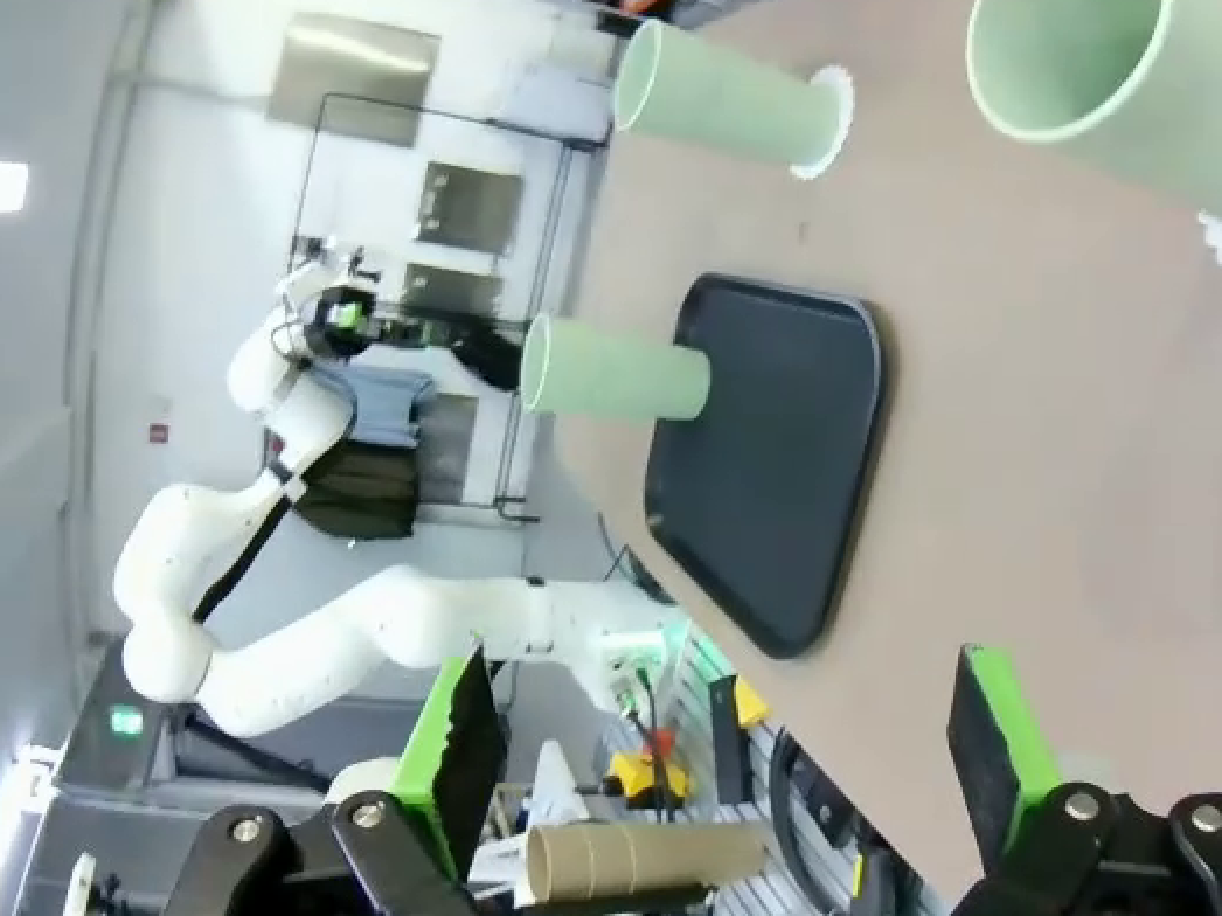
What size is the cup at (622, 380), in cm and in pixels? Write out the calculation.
True span ≈ 17.0 cm
Opposite edges: (522, 358), (704, 398)
Apparent span = √((704 − 522)² + (398 − 358)²) = 186 px
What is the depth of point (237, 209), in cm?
357.9
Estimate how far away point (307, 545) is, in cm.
399.6
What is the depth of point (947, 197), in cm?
49.9
